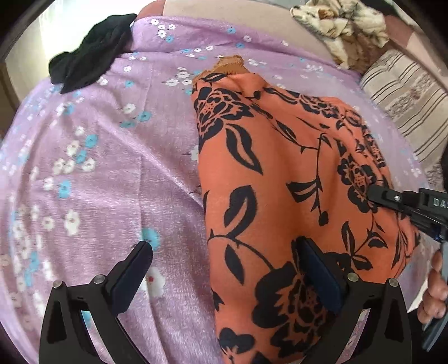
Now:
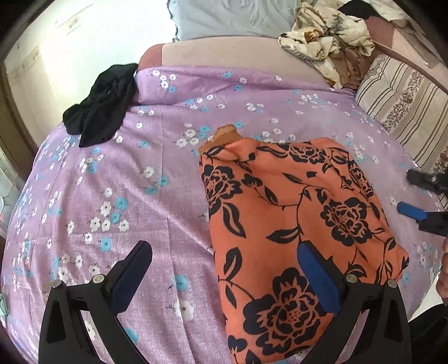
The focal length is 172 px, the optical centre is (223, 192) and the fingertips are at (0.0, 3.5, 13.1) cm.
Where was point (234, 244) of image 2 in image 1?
[244, 180]
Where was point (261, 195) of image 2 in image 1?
[276, 127]
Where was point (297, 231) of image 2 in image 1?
[315, 185]
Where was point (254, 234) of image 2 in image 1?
[274, 171]
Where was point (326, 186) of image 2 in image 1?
[343, 141]
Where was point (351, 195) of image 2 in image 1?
[364, 161]
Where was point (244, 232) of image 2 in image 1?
[259, 166]
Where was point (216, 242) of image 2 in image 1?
[210, 177]
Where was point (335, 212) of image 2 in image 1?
[352, 169]
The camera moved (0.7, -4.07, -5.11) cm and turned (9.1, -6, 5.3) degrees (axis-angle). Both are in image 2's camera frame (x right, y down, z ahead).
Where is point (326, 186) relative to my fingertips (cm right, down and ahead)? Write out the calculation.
In image 1: (343, 141)
Lens distortion: too large to triangulate
Estimated depth ≈ 20.1 cm
Right of the camera ≈ 13.9 cm
Down from the camera ≈ -0.8 cm
From the fingertips = (right, down, depth) - fingertips = (13.9, -0.8, 20.1) - (0.0, 3.5, 13.1) = (13.9, -4.3, 7.0) cm
Would the fingertips close on that exact spot? no
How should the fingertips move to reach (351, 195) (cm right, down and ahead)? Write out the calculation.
In image 1: (364, 161)
Lens distortion: too large to triangulate
Estimated depth ≈ 18.0 cm
Right of the camera ≈ 16.8 cm
Down from the camera ≈ 0.3 cm
From the fingertips = (right, down, depth) - fingertips = (16.8, 0.3, 18.0) - (0.0, 3.5, 13.1) = (16.8, -3.2, 4.9) cm
Would the fingertips close on that exact spot? no
